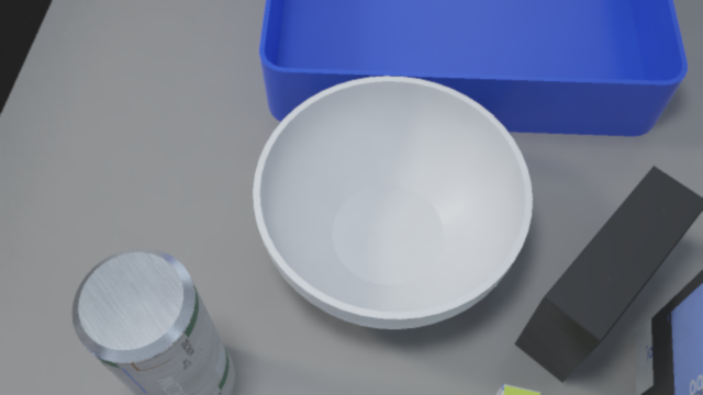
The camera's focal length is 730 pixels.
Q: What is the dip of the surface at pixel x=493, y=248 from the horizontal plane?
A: ~53°
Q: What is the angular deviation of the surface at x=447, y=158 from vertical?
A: ~46°
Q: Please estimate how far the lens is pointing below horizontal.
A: ~61°
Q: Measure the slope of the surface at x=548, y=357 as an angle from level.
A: ~90°
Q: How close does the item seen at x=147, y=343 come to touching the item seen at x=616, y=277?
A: ~7 in
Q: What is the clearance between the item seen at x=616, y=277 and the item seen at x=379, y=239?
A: ~1 in
